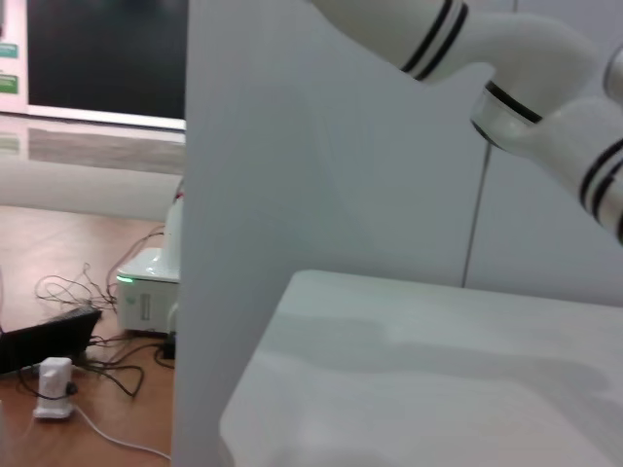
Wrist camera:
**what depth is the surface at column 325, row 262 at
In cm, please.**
76.4 cm

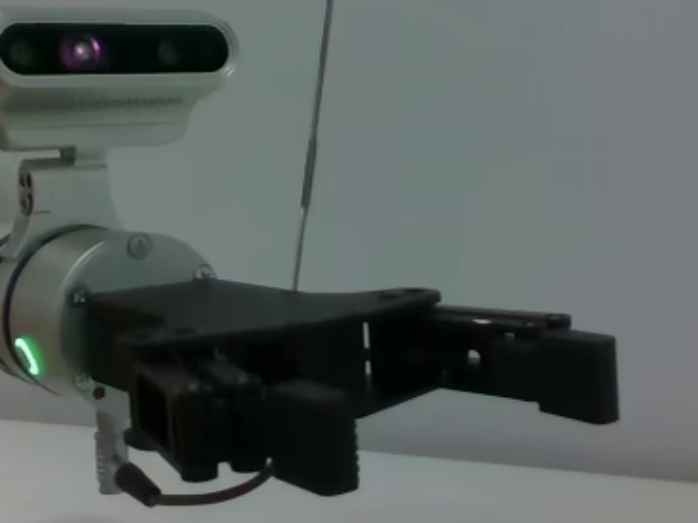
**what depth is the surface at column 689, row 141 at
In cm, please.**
75.8 cm

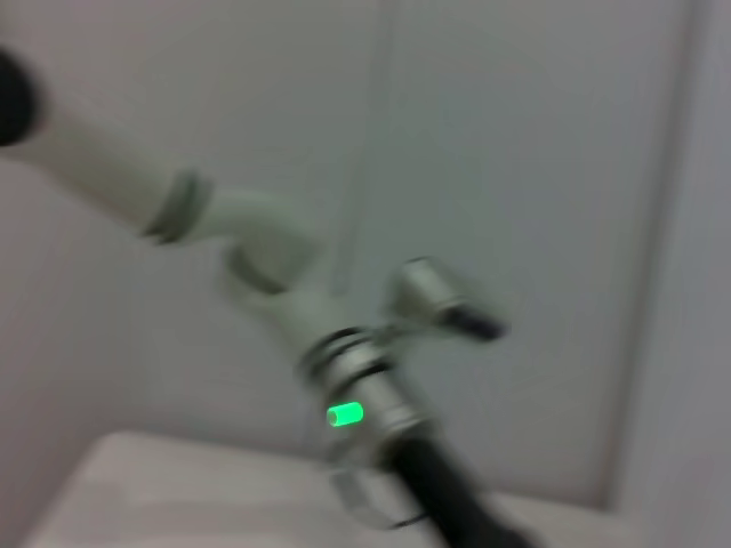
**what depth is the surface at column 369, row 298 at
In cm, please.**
76.8 cm

